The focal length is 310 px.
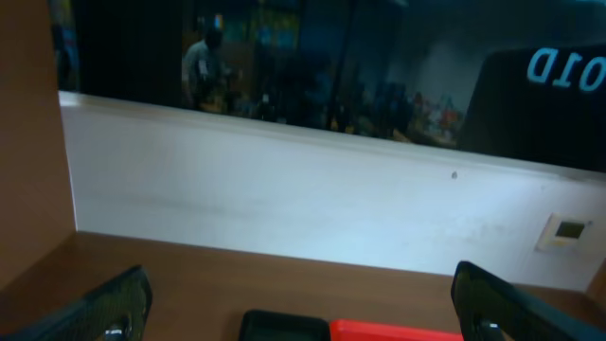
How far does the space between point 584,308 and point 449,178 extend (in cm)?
61.5

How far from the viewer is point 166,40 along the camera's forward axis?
2.487ft

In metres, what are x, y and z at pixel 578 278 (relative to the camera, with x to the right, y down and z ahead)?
(0.899, 0.350, 0.999)

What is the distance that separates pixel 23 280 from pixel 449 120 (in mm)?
1114

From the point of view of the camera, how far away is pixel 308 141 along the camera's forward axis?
2.636ft

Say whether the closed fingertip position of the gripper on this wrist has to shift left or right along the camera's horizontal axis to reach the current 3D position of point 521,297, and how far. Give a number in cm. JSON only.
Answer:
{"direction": "right", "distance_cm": 5.0}

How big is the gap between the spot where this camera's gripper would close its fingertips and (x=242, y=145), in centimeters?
72.9

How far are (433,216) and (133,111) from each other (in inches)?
33.90

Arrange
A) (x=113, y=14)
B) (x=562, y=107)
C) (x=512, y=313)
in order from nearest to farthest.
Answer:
(x=512, y=313) < (x=113, y=14) < (x=562, y=107)

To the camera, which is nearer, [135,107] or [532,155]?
[135,107]

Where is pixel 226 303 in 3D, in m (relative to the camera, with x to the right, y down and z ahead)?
(-0.181, 0.310, 0.717)

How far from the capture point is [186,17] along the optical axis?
74.2 centimetres

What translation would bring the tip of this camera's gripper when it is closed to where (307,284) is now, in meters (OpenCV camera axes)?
(0.009, 0.271, 0.732)

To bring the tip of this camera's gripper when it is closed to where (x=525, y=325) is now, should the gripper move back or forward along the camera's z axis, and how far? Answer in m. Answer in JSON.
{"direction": "back", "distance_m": 0.030}

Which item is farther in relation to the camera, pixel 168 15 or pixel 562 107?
pixel 562 107

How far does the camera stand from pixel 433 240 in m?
0.924

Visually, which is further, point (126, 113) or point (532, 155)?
point (532, 155)

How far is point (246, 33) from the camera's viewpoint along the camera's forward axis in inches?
29.94

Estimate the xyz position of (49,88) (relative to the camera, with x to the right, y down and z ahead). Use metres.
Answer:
(-0.590, -0.192, 0.705)

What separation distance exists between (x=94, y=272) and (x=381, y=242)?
761 mm

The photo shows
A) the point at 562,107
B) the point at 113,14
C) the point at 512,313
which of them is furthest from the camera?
the point at 562,107

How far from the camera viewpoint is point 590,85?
833 millimetres

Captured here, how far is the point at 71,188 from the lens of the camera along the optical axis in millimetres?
824

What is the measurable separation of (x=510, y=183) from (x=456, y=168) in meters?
0.174

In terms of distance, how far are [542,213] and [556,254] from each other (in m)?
0.172

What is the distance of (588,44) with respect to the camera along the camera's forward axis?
2.608 feet

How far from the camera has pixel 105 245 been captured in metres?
0.834
